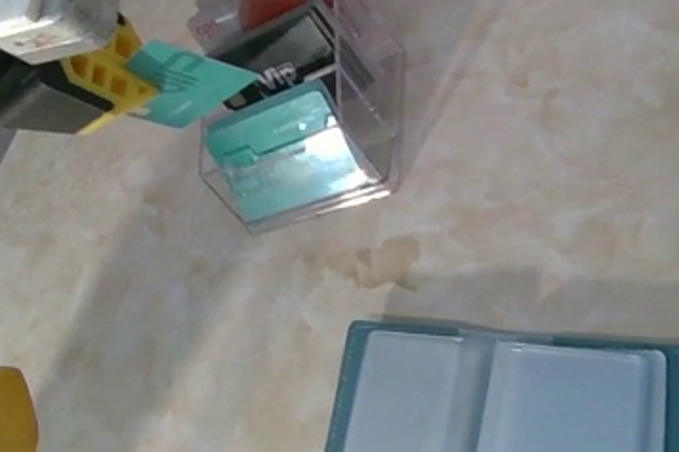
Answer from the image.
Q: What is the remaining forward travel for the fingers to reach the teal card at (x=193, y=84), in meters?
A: 0.260
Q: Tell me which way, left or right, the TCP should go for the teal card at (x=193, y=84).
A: left
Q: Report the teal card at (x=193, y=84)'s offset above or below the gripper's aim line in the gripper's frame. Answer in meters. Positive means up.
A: -0.067
